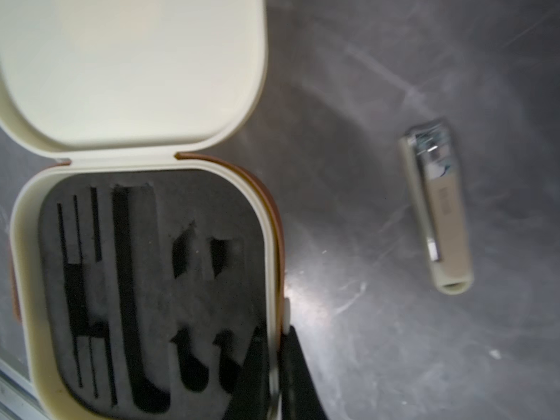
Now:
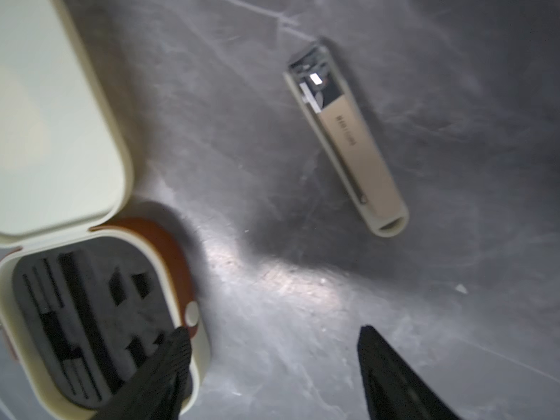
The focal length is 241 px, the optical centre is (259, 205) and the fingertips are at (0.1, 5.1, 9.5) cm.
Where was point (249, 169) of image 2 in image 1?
[343, 202]
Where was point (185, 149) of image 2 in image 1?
[293, 169]
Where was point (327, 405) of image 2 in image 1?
[347, 418]
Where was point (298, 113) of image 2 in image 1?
[400, 171]
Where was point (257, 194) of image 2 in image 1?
[343, 224]
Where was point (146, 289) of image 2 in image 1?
[221, 265]
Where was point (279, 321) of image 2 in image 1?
[328, 335]
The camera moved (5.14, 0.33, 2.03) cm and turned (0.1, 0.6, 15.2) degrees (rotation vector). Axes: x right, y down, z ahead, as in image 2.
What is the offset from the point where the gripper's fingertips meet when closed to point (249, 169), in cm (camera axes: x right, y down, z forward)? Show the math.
Same point in image 1: (343, 202)
Lens distortion: small
Without the rotation = (343, 202) rotated by (-0.1, -0.6, -15.2) degrees = (337, 181)
Disparity in x = 337 - 249 = 88 px
Pixels from centre = 337 - 259 = 78 px
Depth = (focal length · move right - pixels from centre · move ahead) / disparity = (241 · 5.14 - 78 · 2.03) / 88 = (1238.74 - 158.34) / 88 = 1080.4 / 88 = 12.3 cm
Right of the camera = (x - centre x) · depth / focal length = (249 - 259) · 12.3 / 241 = -0.5 cm
Down from the camera = (y - centre y) · depth / focal length = (169 - 205) · 12.3 / 241 = -1.8 cm
From the fingertips = (right, down, depth) - fingertips = (-0.5, -1.8, 12.3) - (0.1, 5.1, 9.5) = (-0.6, -6.9, 2.8) cm
If I closed now, would that point be between the fingertips? no
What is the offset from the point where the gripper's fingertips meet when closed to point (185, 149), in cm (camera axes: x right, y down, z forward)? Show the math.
Same point in image 1: (293, 169)
Lens distortion: small
Without the rotation = (293, 169) rotated by (-0.1, -0.6, -15.2) degrees = (280, 162)
Disparity in x = 280 - 185 = 95 px
Pixels from centre = 280 - 259 = 21 px
Depth = (focal length · move right - pixels from centre · move ahead) / disparity = (241 · 5.14 - 21 · 2.03) / 95 = (1238.74 - 42.63) / 95 = 1196.11 / 95 = 12.6 cm
Right of the camera = (x - centre x) · depth / focal length = (185 - 259) · 12.6 / 241 = -3.9 cm
Down from the camera = (y - centre y) · depth / focal length = (149 - 205) · 12.6 / 241 = -2.9 cm
From the fingertips = (right, down, depth) - fingertips = (-3.9, -2.9, 12.6) - (0.1, 5.1, 9.5) = (-4.0, -8.0, 3.1) cm
If I closed now, would that point be between the fingertips? no
